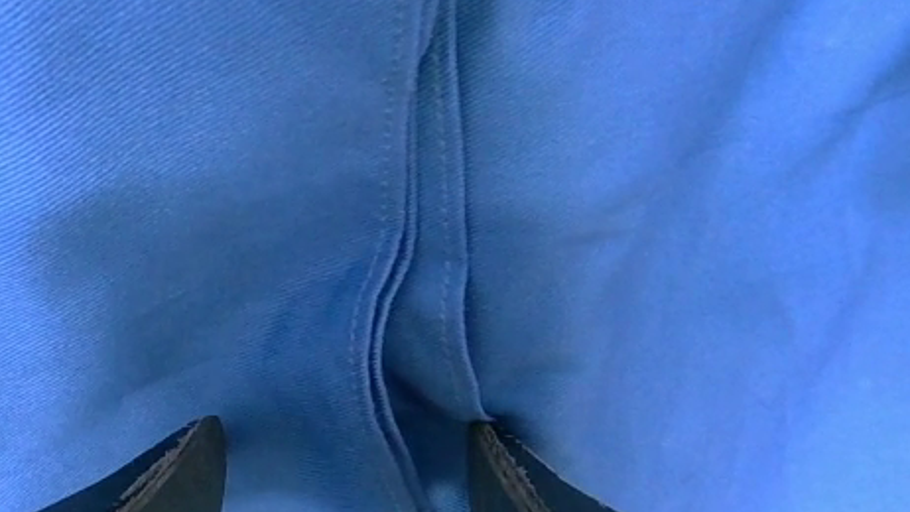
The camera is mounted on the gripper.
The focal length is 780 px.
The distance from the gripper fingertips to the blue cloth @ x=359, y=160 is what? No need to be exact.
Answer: 54 mm.
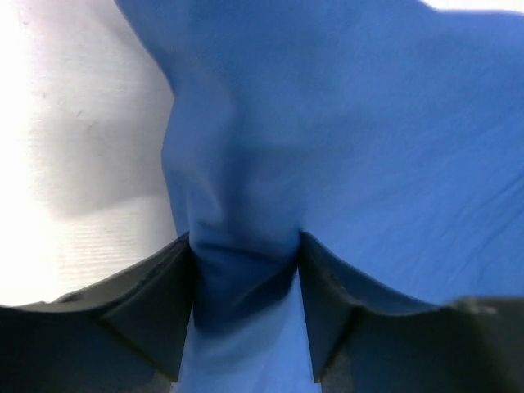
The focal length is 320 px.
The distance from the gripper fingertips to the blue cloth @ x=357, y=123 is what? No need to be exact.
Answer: 90 mm.
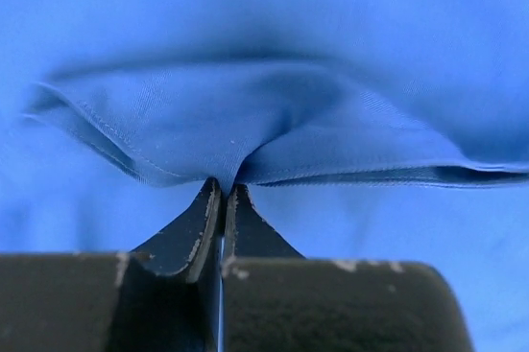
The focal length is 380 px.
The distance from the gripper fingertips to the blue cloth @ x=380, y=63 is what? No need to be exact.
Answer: 86 mm.
